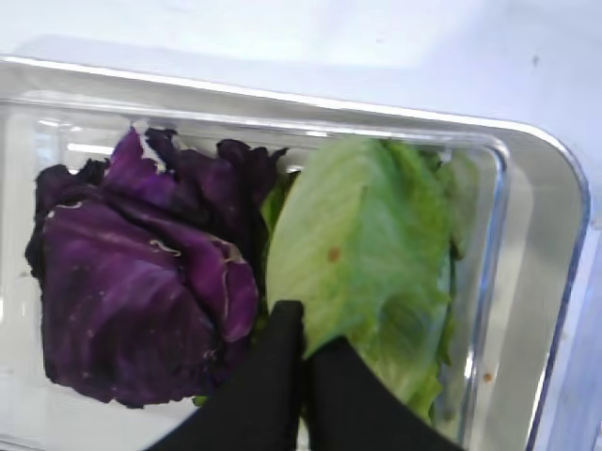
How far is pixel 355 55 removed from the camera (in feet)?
0.60

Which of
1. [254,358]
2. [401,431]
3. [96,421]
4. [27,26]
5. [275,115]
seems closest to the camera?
[401,431]

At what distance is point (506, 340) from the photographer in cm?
18.7

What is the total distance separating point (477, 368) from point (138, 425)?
0.16 meters

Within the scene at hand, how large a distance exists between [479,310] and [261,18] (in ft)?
0.48

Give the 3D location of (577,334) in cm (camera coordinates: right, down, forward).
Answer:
(10.8, 4.9, 18.3)

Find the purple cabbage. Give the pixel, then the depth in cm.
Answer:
(142, 283), 16.2 cm

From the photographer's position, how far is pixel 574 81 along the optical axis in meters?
0.17

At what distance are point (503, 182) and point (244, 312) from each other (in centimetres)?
11.0

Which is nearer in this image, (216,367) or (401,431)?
(401,431)

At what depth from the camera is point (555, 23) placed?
0.17m

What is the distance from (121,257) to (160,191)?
0.03 metres

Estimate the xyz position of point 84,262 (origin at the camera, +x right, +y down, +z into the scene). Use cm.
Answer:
(-7.9, 1.8, 16.7)

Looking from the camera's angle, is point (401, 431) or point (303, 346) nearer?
point (401, 431)

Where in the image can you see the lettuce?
(367, 236)

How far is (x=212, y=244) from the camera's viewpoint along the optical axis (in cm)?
16.1

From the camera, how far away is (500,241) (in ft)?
0.60

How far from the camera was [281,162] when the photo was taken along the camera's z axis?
0.600 feet

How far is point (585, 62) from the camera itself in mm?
169
